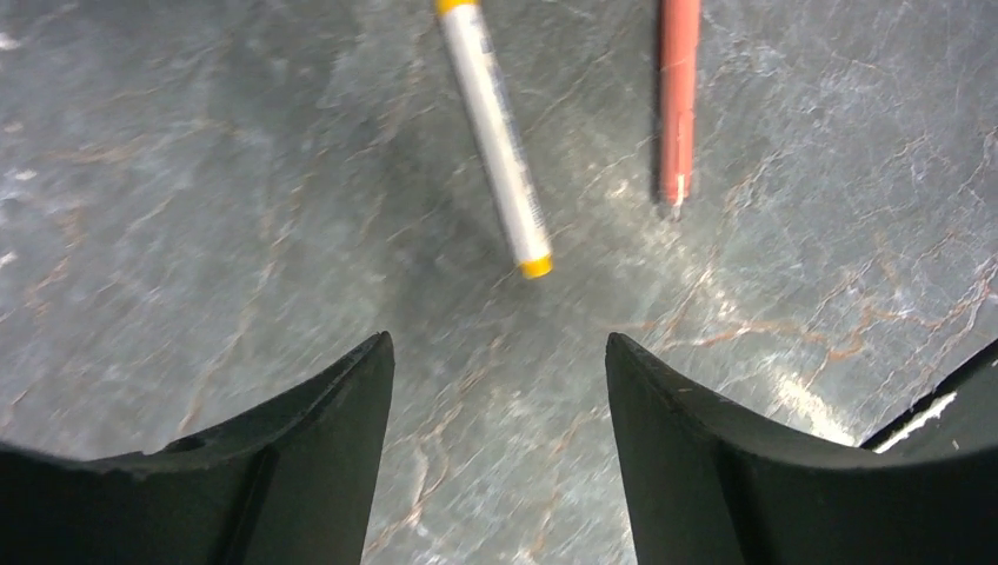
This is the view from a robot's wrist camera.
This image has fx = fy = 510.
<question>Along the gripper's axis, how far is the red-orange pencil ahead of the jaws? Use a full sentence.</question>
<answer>The axial distance from the jaws to the red-orange pencil is 7.8 centimeters.</answer>
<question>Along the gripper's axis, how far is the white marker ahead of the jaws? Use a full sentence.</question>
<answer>The axial distance from the jaws to the white marker is 7.2 centimeters.</answer>
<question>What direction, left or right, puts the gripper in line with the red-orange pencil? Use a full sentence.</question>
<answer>To grasp the red-orange pencil, the jaws have to slide right.</answer>
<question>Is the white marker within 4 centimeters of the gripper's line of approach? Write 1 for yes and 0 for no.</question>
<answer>1</answer>
